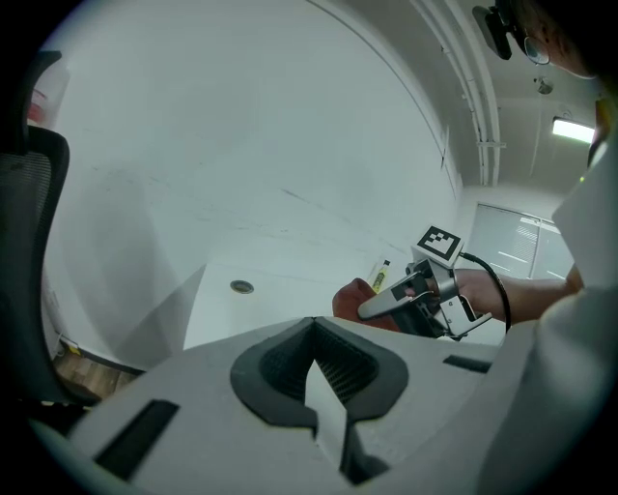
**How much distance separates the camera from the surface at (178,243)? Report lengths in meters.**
Approximately 0.368 meters

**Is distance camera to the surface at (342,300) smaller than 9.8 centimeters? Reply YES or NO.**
NO

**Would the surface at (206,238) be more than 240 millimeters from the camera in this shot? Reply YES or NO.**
YES

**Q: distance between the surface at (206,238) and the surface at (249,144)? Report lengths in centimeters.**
Approximately 32.9 centimeters

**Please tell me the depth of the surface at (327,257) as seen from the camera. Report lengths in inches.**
Approximately 26.1 inches

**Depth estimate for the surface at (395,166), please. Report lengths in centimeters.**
Approximately 71.3 centimeters

